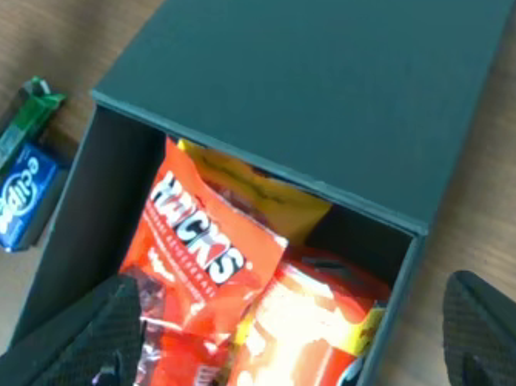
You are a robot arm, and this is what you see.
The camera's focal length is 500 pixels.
Does the yellow packet lie closer than 40 centimetres to the tips of the claw? Answer yes or no. Yes.
Does the red candy bag @ x=202, y=259 appear on the left or right relative to the tool tip? Left.
You're trying to reach the blue Eclipse gum pack. Move left or right? Left.
How far away does the blue Eclipse gum pack sit from the point where this was shot? Answer in centimetres. 36.9 centimetres.
